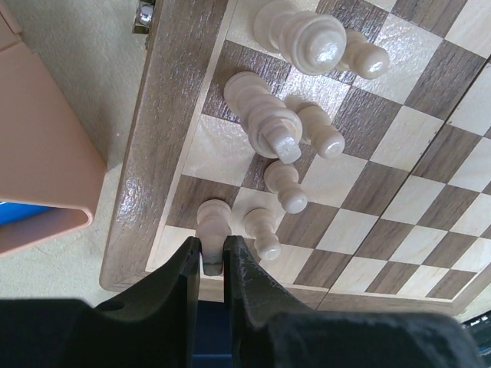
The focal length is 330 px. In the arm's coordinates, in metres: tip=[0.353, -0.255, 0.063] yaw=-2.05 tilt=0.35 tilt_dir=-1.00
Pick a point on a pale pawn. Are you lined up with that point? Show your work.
Pale pawn: pixel (213, 218)
Spot straight below the gripper: (217, 242)
Gap right in the picture: about -0.001 m
Gap up in the picture: about 0.006 m
Picture right, in the arm's axes = (cos(yaw), sin(yaw)) = (cos(-2.05), sin(-2.05)) = (-0.461, -0.887)
Picture up, in the arm's axes = (-sin(yaw), cos(yaw)) = (0.887, -0.461)
Move = gap right * picture right + gap up * picture up = -0.001 * (-0.461, -0.887) + 0.006 * (0.887, -0.461) = (0.006, -0.002) m
Target = tip + move = (0.353, -0.255) + (0.006, -0.002) = (0.359, -0.257) m
Length of the move = sqrt(0.006^2 + (-0.002)^2) = 0.006 m
Lined up (within 0.02 m)? 0.006 < 0.02, so yes
